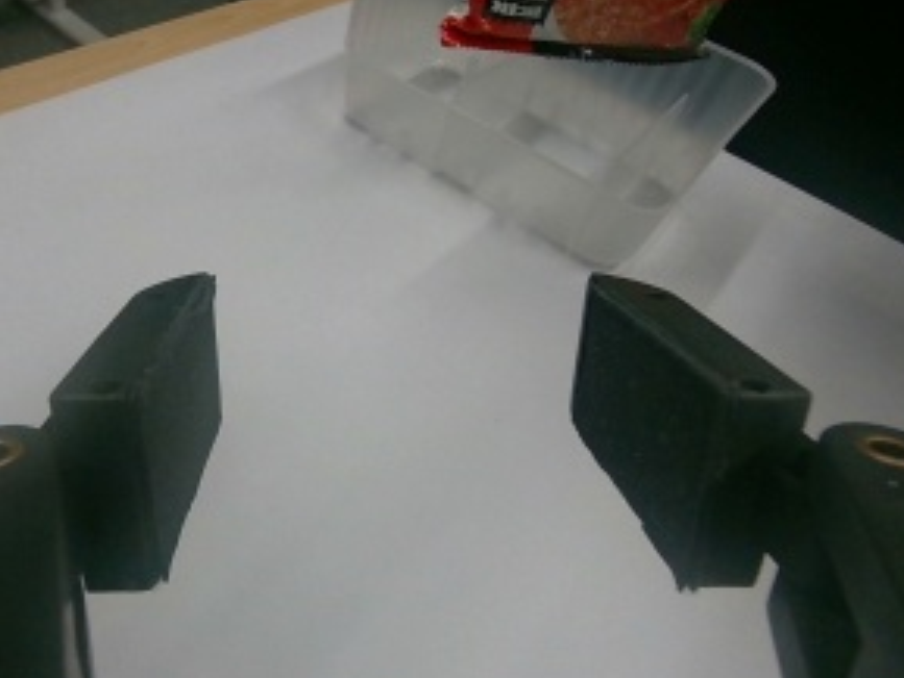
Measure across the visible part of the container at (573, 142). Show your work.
Actual size ≈ 23.3 cm
Opposite edges: (348, 61), (700, 169)
Apparent size = √((700 − 348)² + (169 − 61)²) = 368 px
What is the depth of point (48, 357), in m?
0.30
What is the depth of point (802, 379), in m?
0.38
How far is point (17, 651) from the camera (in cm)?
4.9
